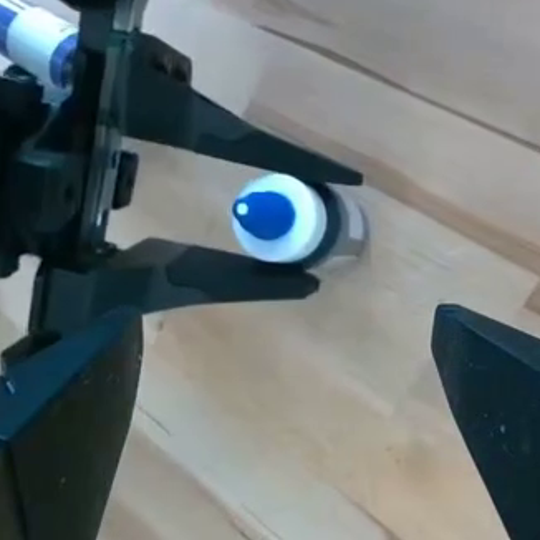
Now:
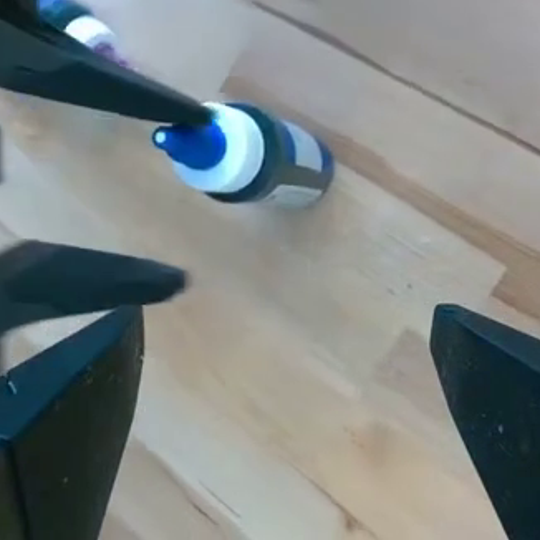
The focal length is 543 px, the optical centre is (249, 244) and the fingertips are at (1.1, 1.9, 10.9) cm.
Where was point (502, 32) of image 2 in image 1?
[522, 45]
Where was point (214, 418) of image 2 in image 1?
[253, 440]
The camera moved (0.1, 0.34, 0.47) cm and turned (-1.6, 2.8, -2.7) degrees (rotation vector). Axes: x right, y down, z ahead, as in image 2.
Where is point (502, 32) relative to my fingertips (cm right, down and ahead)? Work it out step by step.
Match in image 1: (522, 45)
Lens distortion: small
With the camera's turn undone = (522, 45) rotated by (1.6, -2.8, 2.7) degrees = (501, 45)
Parallax in y = 45 − 32 = 13 px
Pixels from centre = 45 − 244 = -199 px
Depth = (focal length × move down − pixels from centre × move ahead) / parallax = (543 × 0.34 − (-199) × 0.47) / 13 = (184.62 − (-93.53)) / 13 = 278.15 / 13 = 21.4 cm
Right of the camera ≈ 10.1 cm
Down from the camera ≈ -8.5 cm
Offset = (right, down, depth) − fingertips = (10.1, -8.5, 21.4) − (1.1, 1.9, 10.9) = (9.0, -10.4, 10.5) cm
Is that point where the fingertips would close? no
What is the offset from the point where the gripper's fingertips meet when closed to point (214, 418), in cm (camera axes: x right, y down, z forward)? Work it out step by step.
Match in image 1: (253, 440)
Lens distortion: small
With the camera's turn undone = (253, 440) rotated by (1.6, -2.8, 2.7) degrees = (218, 423)
Parallax in y = 423 − 418 = 5 px, too small to triangulate
Depth ≈ 27.5 cm
Right of the camera = (x − centre x) × depth / focal length = (214 − 249) × 27.5 / 543 = -1.8 cm
Down from the camera = (y − centre y) × depth / focal length = (418 − 244) × 27.5 / 543 = 8.8 cm
Offset = (right, down, depth) − fingertips = (-1.8, 8.8, 27.5) − (1.1, 1.9, 10.9) = (-2.9, 6.9, 16.6) cm
Is that point where the fingertips would close? no
